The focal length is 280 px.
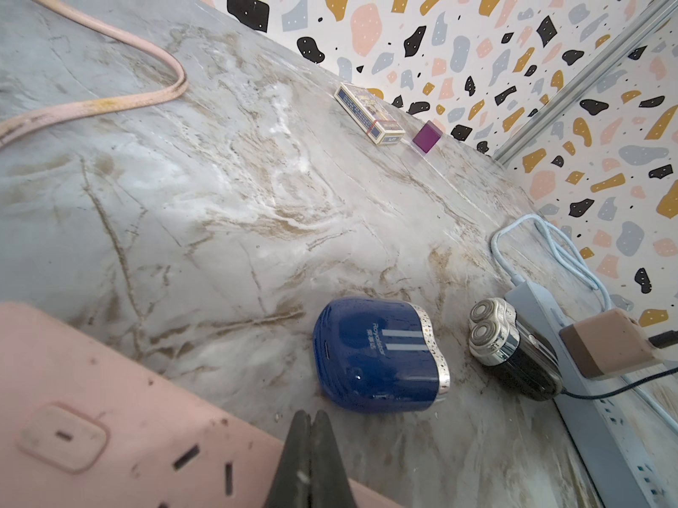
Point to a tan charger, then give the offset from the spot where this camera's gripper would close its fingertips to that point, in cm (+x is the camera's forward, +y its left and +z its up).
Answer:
[606,343], offset (14.9, -21.6, -1.2)

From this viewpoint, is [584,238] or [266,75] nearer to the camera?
[266,75]

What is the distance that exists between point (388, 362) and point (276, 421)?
56 mm

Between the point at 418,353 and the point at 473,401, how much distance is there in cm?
8.9

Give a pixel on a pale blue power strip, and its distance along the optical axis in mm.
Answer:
(615, 421), 236 mm

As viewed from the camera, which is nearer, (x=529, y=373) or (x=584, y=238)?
(x=529, y=373)

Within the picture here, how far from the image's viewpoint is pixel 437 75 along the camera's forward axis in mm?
555

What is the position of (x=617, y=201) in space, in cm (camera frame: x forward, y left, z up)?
(62.2, -54.3, 9.6)

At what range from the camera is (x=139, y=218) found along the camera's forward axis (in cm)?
13.3

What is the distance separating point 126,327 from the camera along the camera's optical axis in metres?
0.105

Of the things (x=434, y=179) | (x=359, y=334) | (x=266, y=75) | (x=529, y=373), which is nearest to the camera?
(x=359, y=334)

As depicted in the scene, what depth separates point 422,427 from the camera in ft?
0.533

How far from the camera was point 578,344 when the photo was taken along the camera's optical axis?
255 millimetres

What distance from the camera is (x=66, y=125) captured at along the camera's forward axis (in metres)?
0.138

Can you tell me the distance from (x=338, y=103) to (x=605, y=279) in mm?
625

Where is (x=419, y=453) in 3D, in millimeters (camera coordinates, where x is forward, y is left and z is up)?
(152, -42, -99)

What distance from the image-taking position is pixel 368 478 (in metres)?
0.129

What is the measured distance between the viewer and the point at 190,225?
148 mm

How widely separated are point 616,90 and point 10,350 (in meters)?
0.919

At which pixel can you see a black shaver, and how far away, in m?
(513,352), 0.209 m

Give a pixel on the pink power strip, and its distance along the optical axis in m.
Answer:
[41, 395], 0.062 m

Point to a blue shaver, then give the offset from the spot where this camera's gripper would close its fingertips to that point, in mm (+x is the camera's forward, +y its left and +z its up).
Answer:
(376,355), offset (38, -25, 10)
